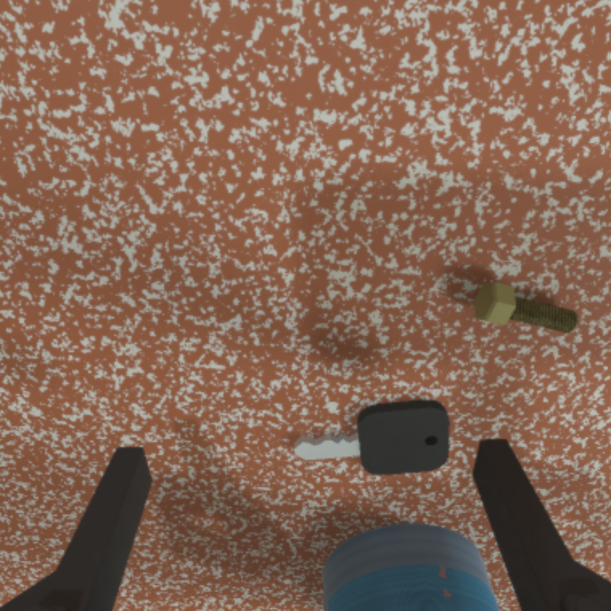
- How far should the end effector advance along its axis to be level with the key in cm? No need to be exact. Answer in JSON.
- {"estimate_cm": 2}
- the move, not forward, that aims the claw at the bolt in cm? No need to be exact. Answer in JSON. Count left and up as positive.
- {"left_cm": -5, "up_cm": 3}
- What is the two-direction offset between the gripper axis and point (156, 233) in cm? No need to be exact. Answer in JSON. Count left and up as positive.
- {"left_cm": 4, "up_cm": 5}
